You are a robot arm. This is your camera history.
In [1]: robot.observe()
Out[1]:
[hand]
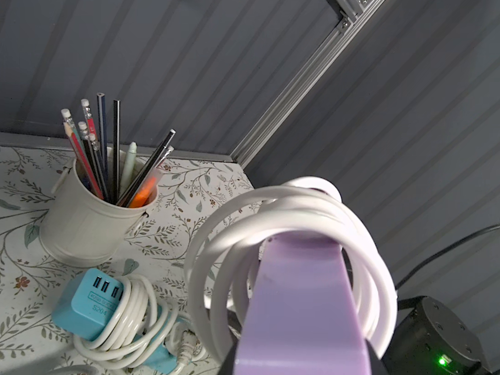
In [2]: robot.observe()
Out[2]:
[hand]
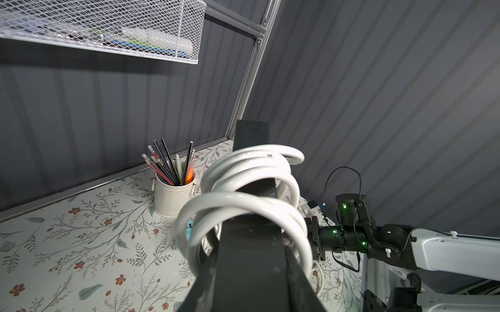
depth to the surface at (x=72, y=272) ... 32.6 cm
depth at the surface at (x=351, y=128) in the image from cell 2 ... 61.3 cm
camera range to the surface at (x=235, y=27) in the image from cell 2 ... 58.1 cm
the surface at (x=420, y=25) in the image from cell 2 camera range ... 46.4 cm
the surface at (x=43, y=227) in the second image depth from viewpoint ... 35.8 cm
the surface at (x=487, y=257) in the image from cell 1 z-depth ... 52.2 cm
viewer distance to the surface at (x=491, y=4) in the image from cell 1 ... 51.1 cm
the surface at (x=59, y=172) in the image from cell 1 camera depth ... 49.6 cm
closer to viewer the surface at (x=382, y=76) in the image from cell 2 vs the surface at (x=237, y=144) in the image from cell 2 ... the surface at (x=237, y=144) in the image from cell 2
